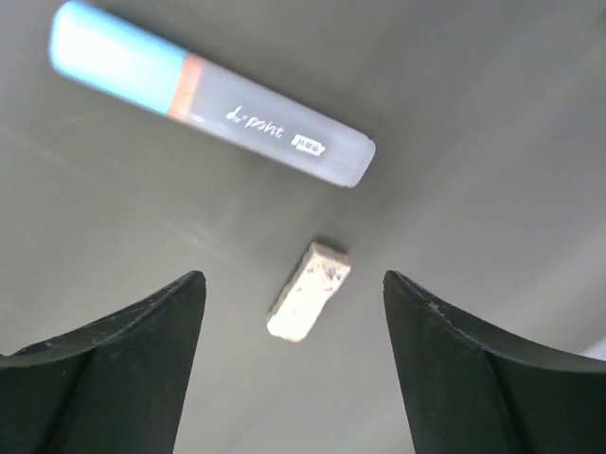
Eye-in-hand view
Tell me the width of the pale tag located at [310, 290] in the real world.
Approximately 21mm.
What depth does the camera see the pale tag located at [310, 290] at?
That's 183mm.
